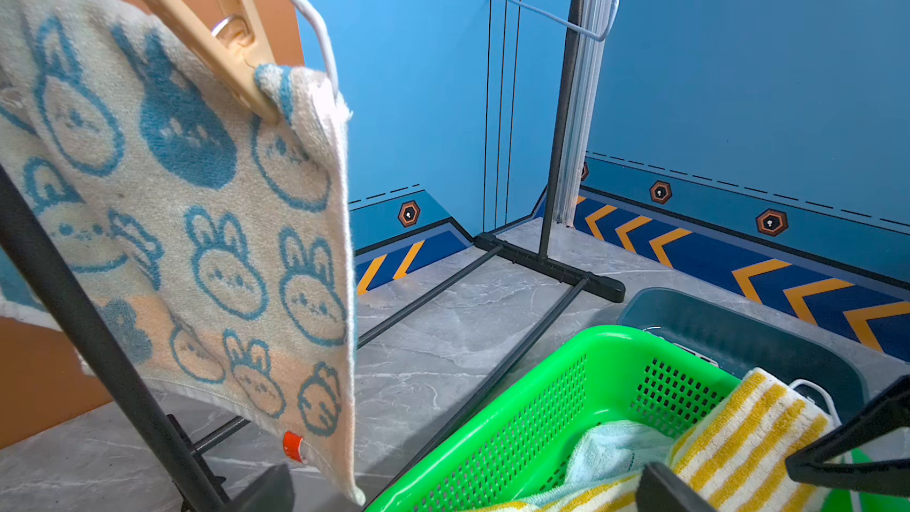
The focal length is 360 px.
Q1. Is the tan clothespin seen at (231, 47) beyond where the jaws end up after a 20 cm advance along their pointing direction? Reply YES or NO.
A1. NO.

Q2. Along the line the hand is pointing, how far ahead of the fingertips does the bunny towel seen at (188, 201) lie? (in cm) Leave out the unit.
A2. 12

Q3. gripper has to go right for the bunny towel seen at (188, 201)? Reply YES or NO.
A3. NO.

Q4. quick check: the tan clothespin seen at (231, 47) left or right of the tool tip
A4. left

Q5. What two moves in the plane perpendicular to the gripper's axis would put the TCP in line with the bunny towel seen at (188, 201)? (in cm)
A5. 14 left / 4 up

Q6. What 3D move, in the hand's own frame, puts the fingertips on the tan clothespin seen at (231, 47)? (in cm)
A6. 8 left / 10 up / 8 forward

